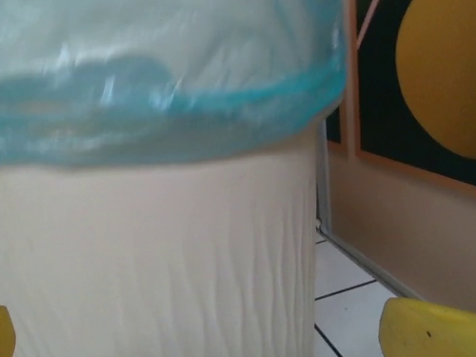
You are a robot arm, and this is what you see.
(1) Does the bin at x=154, y=285 sit on the left-hand side of the gripper in this picture?
Solution: yes
(2) Report the depth value at the bin at x=154, y=285. I need it in centimetres.
Solution: 15.9cm
